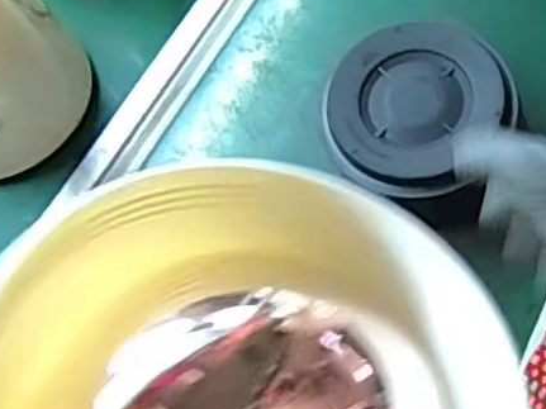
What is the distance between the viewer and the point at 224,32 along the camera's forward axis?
0.655m

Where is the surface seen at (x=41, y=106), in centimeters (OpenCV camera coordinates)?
(-16.3, -7.3, 60.5)

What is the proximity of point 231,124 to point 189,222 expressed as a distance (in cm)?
37.4

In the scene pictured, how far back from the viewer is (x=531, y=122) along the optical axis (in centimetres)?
57.2

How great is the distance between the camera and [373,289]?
26.5 centimetres

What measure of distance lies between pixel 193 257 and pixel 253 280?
22mm

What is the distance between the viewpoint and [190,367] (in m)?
0.254

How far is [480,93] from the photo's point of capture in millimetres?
507

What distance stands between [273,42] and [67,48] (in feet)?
0.505

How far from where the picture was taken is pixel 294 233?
0.859 ft

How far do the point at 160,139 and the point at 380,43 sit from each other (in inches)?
7.63

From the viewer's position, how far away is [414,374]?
25.4cm

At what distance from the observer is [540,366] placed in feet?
1.525

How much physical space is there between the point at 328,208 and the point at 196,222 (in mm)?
44

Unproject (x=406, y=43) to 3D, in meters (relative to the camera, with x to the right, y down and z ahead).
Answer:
(0.097, -0.118, 0.535)

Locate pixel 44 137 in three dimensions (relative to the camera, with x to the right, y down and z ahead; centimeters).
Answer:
(-16.4, -5.2, 61.8)

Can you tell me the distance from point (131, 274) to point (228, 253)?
0.104 ft

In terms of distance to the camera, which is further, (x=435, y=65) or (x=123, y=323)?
(x=435, y=65)

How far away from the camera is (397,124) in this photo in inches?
20.45
